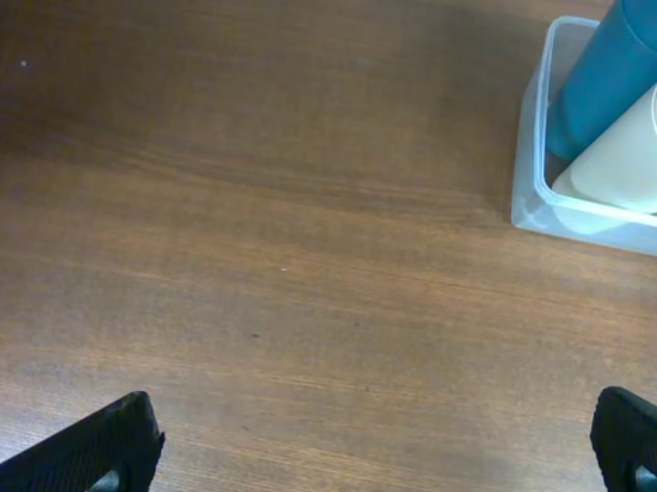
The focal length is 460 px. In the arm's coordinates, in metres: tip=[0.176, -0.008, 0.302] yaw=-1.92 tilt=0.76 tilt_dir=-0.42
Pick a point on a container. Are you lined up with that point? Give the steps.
Container: pixel (555, 215)
Spot straight below the gripper: (355, 399)
Gap right in the picture ~ 0.168 m
Gap up in the picture ~ 0.153 m
Picture right, in the arm's axes = (cos(yaw), sin(yaw)) = (cos(-1.92), sin(-1.92)) = (-0.342, -0.940)
Picture up, in the arm's axes = (-sin(yaw), cos(yaw)) = (0.940, -0.342)
Move = gap right * picture right + gap up * picture up = 0.168 * (-0.342, -0.940) + 0.153 * (0.940, -0.342) = (0.086, -0.210) m
New position = tip + move = (0.176, -0.008) + (0.086, -0.210) = (0.262, -0.218) m
Length of the move = sqrt(0.086**2 + (-0.210)**2) = 0.227 m
Lined up (within 0.02 m)? 0.227 >= 0.02, so no
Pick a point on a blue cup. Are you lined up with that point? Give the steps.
Blue cup: pixel (652, 32)
Spot straight below the gripper: (355, 399)
Gap right in the picture ~ 0.190 m
Gap up in the picture ~ 0.235 m
Picture right, in the arm's axes = (cos(yaw), sin(yaw)) = (cos(-1.92), sin(-1.92)) = (-0.342, -0.940)
Picture up, in the arm's axes = (-sin(yaw), cos(yaw)) = (0.940, -0.342)
Move = gap right * picture right + gap up * picture up = 0.190 * (-0.342, -0.940) + 0.235 * (0.940, -0.342) = (0.156, -0.259) m
New position = tip + move = (0.176, -0.008) + (0.156, -0.259) = (0.332, -0.267) m
Length of the move = sqrt(0.156**2 + (-0.259)**2) = 0.302 m
Lined up (within 0.02 m)? 0.302 >= 0.02, so no
